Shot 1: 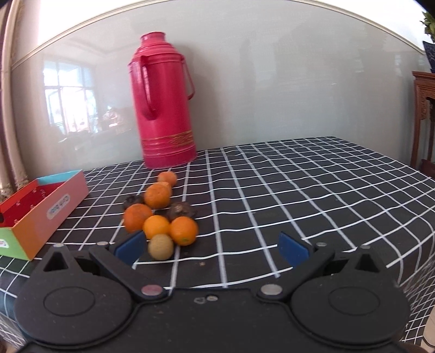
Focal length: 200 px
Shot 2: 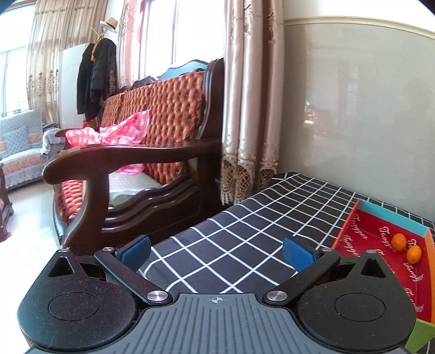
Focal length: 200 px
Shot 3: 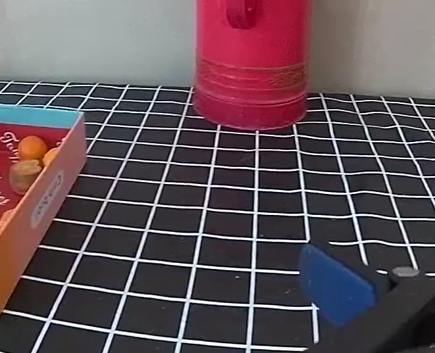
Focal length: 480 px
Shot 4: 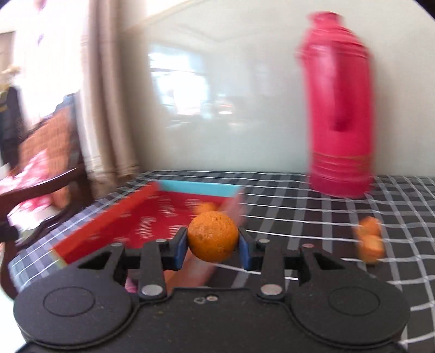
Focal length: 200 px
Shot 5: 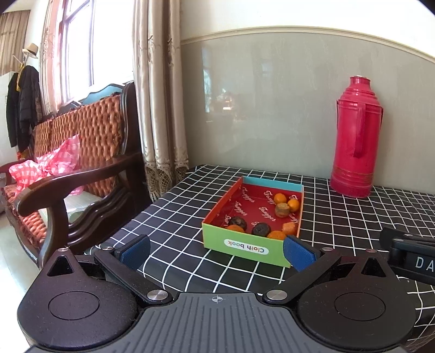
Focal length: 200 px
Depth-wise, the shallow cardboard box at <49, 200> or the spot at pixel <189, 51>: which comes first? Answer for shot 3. shallow cardboard box at <49, 200>
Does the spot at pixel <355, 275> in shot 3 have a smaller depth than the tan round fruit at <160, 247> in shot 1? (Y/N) Y
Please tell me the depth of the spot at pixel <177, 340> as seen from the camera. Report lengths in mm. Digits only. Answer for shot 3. 313
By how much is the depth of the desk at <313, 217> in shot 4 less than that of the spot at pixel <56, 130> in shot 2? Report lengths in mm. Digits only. 1349
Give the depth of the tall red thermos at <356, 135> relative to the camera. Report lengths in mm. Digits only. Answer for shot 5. 428
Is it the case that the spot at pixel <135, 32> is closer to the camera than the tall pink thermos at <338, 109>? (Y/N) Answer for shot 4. N
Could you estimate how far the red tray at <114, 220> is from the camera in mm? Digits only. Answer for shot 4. 286
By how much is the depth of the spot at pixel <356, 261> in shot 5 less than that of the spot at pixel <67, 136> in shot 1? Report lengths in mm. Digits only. 487
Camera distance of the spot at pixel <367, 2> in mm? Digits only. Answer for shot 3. 634
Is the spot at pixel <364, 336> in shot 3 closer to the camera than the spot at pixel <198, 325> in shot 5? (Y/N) N
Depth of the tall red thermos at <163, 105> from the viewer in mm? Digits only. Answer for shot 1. 429
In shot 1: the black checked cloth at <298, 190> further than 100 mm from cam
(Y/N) Y
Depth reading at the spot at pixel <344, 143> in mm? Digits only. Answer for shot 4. 289
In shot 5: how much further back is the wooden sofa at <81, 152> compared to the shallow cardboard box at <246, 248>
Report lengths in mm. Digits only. 593
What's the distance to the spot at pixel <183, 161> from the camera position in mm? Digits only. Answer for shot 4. 639
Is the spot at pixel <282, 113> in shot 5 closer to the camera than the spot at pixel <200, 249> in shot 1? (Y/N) N
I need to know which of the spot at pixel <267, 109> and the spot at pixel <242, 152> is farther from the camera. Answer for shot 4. spot at pixel <242, 152>
